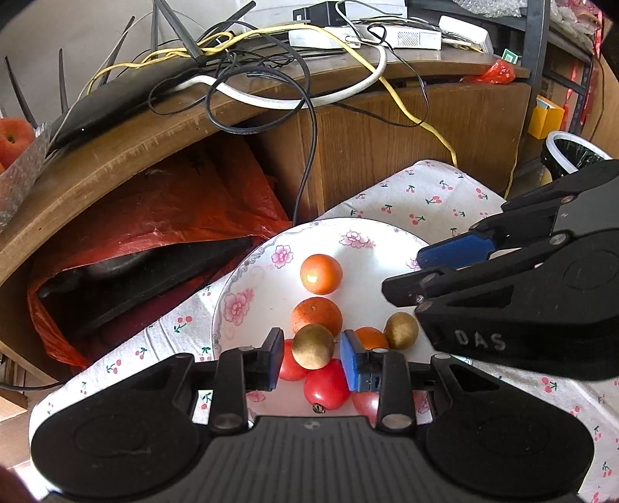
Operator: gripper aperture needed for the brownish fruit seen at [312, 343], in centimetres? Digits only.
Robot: 2.5
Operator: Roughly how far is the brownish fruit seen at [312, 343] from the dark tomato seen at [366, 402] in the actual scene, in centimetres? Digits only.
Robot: 4.6
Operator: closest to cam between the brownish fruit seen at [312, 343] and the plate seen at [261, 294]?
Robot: brownish fruit
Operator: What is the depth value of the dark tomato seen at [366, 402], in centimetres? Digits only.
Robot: 14.3
